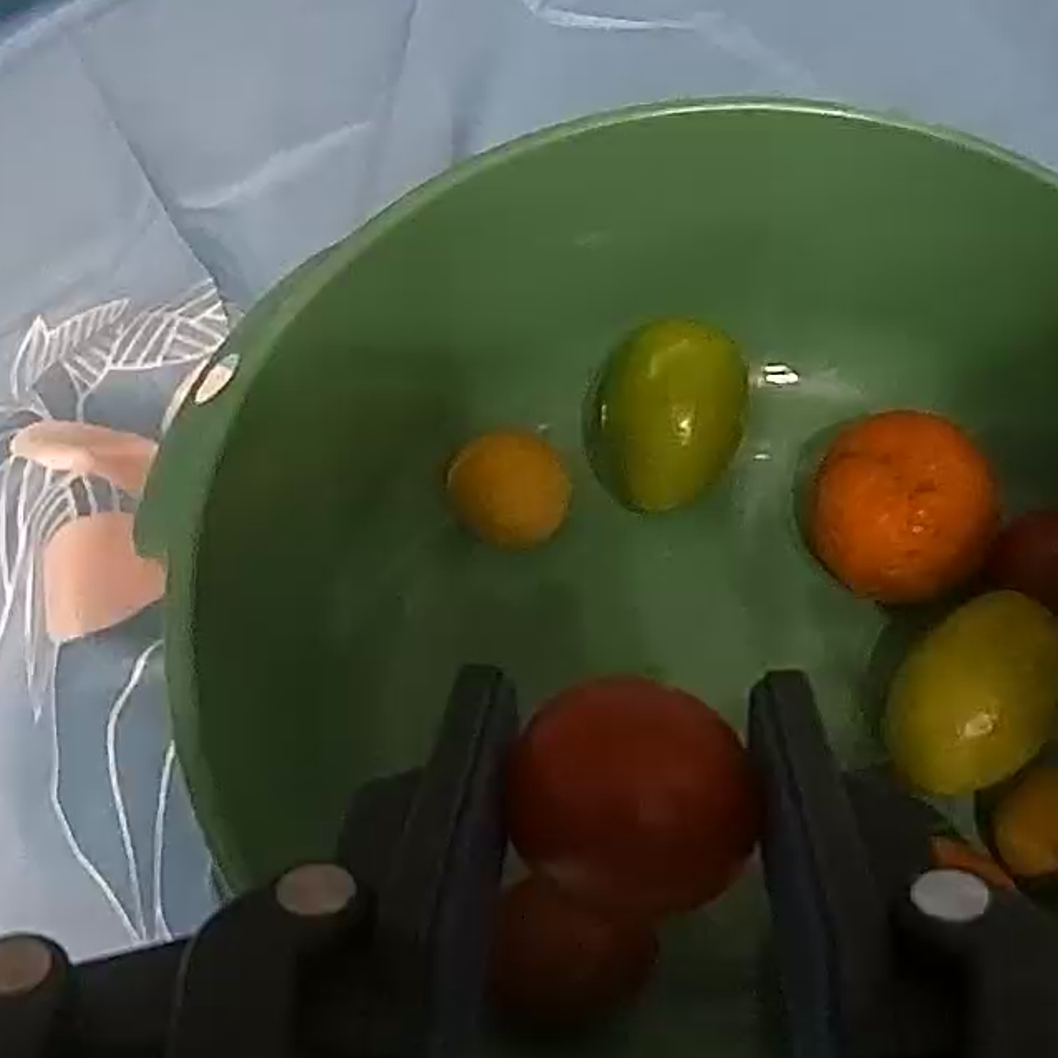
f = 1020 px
gripper opening for the smaller orange at pixel (901, 518) (cm): 4.0
the red cherry tomato at pixel (634, 801) ↔ the smaller orange at pixel (901, 518) distance (cm): 12.0
deeper of the green bowl at pixel (883, 262) and the red cherry tomato at pixel (634, 801): green bowl
